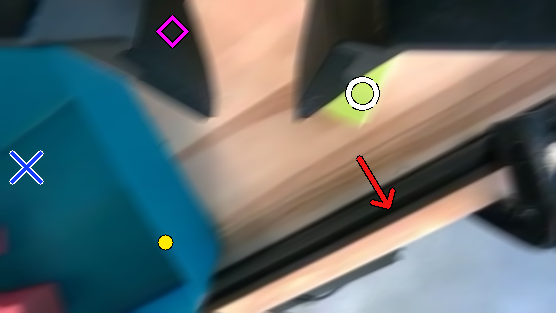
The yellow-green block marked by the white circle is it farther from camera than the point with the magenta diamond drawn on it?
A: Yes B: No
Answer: A
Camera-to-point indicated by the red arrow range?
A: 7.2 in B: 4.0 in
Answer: A
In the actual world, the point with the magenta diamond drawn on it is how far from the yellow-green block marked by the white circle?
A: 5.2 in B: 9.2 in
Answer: A
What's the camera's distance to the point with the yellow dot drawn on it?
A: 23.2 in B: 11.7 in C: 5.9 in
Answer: C
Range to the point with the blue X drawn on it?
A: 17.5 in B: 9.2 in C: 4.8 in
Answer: B
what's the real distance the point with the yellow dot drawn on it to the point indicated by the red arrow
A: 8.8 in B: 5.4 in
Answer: B
